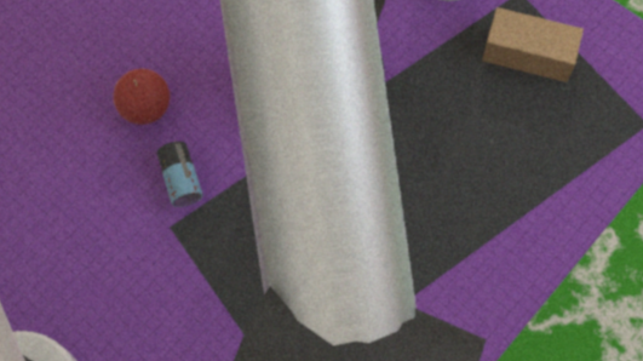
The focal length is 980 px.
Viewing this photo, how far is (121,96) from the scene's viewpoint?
101.6 centimetres

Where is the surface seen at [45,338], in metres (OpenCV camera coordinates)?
(-0.266, 0.152, 0.942)

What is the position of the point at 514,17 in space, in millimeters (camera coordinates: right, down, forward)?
(205, -174, 1047)

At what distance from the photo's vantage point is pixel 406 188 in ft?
3.360

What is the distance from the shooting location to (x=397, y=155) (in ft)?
3.405

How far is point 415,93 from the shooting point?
106.4 cm

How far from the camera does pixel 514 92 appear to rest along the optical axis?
1061 mm

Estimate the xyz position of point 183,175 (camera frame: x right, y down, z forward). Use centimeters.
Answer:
(-14.1, -0.6, 100.1)

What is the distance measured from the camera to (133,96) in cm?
101.2

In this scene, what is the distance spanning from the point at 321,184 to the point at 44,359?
0.523m

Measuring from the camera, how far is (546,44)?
1.034m

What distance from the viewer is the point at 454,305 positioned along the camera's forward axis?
97.8 cm

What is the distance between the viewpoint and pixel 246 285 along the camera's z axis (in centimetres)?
99.0
